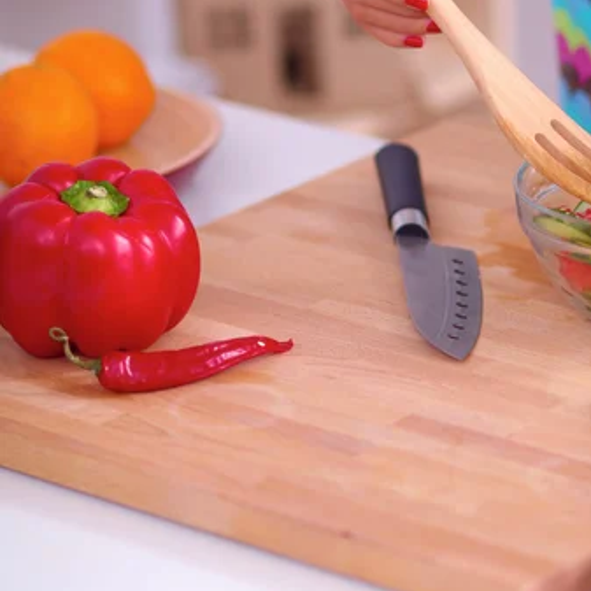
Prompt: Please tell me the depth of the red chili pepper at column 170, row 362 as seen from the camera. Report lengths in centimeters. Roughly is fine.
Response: 144 centimeters

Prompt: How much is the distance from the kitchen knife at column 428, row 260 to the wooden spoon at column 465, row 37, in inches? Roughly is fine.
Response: 5 inches

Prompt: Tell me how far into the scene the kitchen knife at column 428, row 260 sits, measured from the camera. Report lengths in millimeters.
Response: 1560 millimeters

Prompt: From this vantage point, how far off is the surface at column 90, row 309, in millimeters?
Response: 1451 millimeters

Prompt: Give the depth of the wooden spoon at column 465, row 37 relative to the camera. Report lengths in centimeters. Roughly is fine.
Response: 152 centimeters

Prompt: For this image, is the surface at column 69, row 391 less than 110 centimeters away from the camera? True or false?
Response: false

